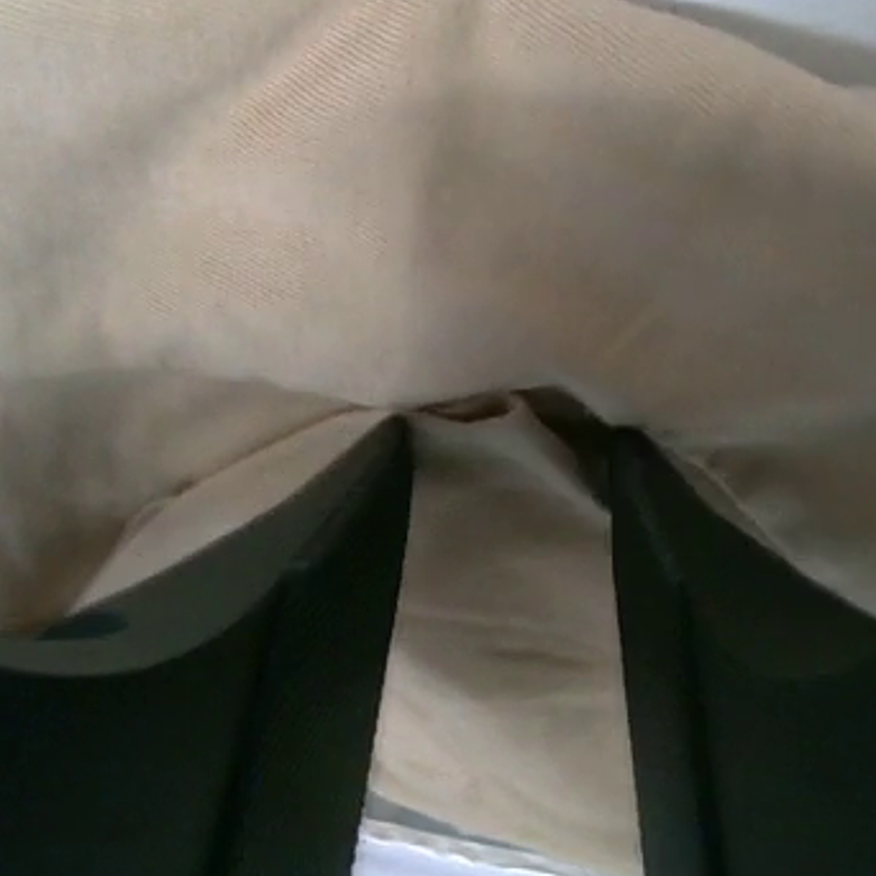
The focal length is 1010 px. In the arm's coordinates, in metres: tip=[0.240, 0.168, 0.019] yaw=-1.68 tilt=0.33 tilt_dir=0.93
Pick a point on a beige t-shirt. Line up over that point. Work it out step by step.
Beige t-shirt: at (503, 185)
Going straight down, the gripper lands at: (509, 436)
Offset right in the image ≈ 0.001 m
Offset up in the image ≈ 0.045 m
Image right, in the arm's axes = (cos(yaw), sin(yaw)) = (cos(-1.68), sin(-1.68)) = (-0.109, -0.994)
Image up, in the arm's axes = (-sin(yaw), cos(yaw)) = (0.994, -0.109)
Move = offset right · image right + offset up · image up = 0.001 · (-0.109, -0.994) + 0.045 · (0.994, -0.109) = (0.045, -0.006) m
New position = tip + move = (0.240, 0.168) + (0.045, -0.006) = (0.285, 0.162) m
Length of the move = √(0.045² + (-0.006)²) = 0.045 m
Lined up already (within 0.02 m)? 0.045 ≥ 0.02, so no
